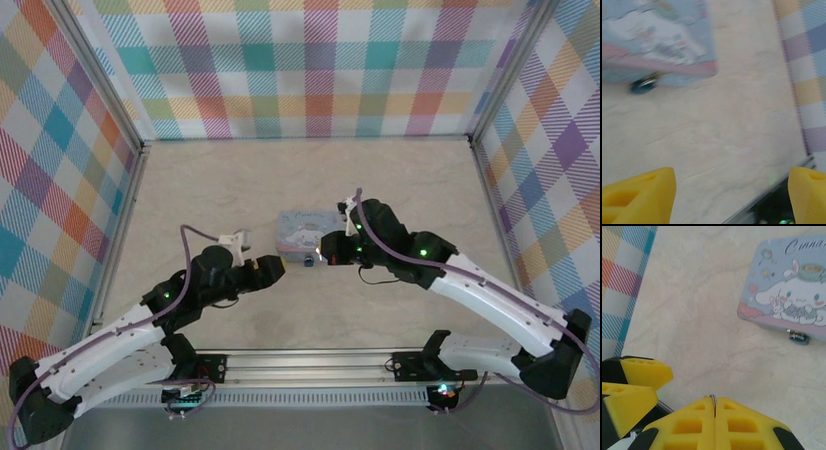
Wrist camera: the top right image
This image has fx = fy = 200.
The axial distance from the jaws to the padlock at pixel (645, 83) is 16 centimeters.
For alignment with the padlock at pixel (645, 83), the direction of travel is left.
